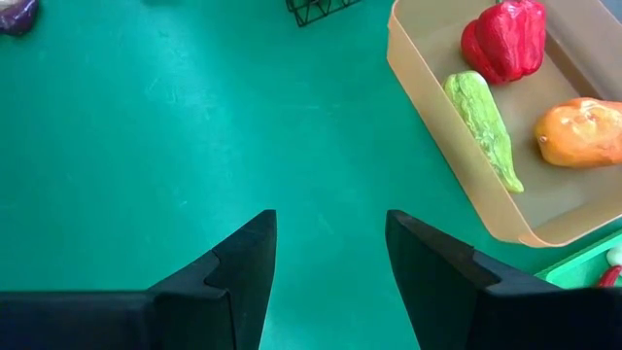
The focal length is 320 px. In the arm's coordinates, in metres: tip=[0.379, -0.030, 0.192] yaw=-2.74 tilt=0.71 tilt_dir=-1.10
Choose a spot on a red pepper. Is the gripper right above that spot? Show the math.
Red pepper: pixel (503, 37)
Where the gripper would land: (333, 265)
Error right in the image: about 0.166 m
Error up in the image: about 0.202 m
Image right, in the arm's axes = (cos(yaw), sin(yaw)) = (cos(-2.74), sin(-2.74)) = (-0.920, -0.391)
Image up, in the arm's axes = (-sin(yaw), cos(yaw)) = (0.391, -0.920)
Move = error right * image right + error up * image up = 0.166 * (-0.920, -0.391) + 0.202 * (0.391, -0.920) = (-0.074, -0.251) m
Target = tip + move = (0.379, -0.030) + (-0.074, -0.251) = (0.305, -0.281) m
Length of the move = sqrt((-0.074)^2 + (-0.251)^2) = 0.262 m
Lined up (within 0.02 m)? 0.262 >= 0.02, so no
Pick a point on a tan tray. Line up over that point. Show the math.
Tan tray: pixel (569, 202)
Where the gripper would land: (333, 265)
Error right in the image: about 0.229 m
Error up in the image: about 0.057 m
Image right, in the arm's axes = (cos(yaw), sin(yaw)) = (cos(-2.74), sin(-2.74)) = (-0.920, -0.391)
Image up, in the arm's axes = (-sin(yaw), cos(yaw)) = (0.391, -0.920)
Move = error right * image right + error up * image up = 0.229 * (-0.920, -0.391) + 0.057 * (0.391, -0.920) = (-0.188, -0.142) m
Target = tip + move = (0.379, -0.030) + (-0.188, -0.142) = (0.191, -0.172) m
Length of the move = sqrt((-0.188)^2 + (-0.142)^2) = 0.236 m
Lined up to begin with (within 0.02 m)? 0.236 >= 0.02, so no
